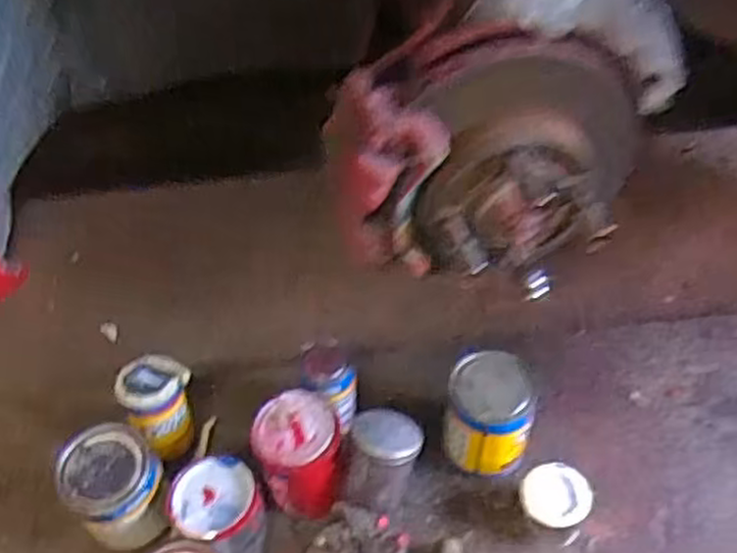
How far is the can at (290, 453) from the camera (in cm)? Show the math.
Opposite edges: (297, 388), (297, 516)
True span: about 15.3 cm
Span in the image = 516 - 388 = 128 px
Focal length: about 760 px
Depth = focal length * true span / span in the image = 760 * 15.3 / 128 = 90.8 cm
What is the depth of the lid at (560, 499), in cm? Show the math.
Opposite edges: (518, 495), (593, 495)
True span: about 8.6 cm
Span in the image = 593 - 518 = 75 px
Depth = focal length * true span / span in the image = 760 * 8.6 / 75 = 87.1 cm
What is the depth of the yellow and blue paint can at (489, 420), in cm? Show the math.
Opposite edges: (489, 349), (489, 476)
True span: about 15.8 cm
Span in the image = 476 - 349 = 127 px
Depth = focal length * true span / span in the image = 760 * 15.8 / 127 = 94.6 cm
